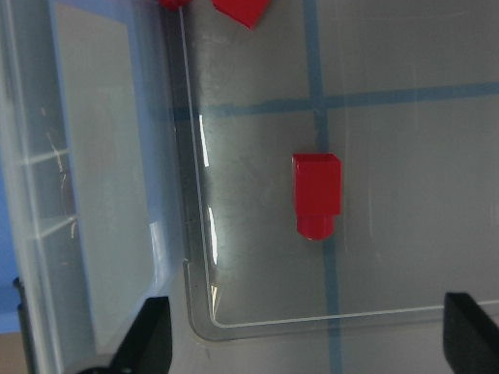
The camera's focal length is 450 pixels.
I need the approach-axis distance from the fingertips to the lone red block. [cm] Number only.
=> 14.2
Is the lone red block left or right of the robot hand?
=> right
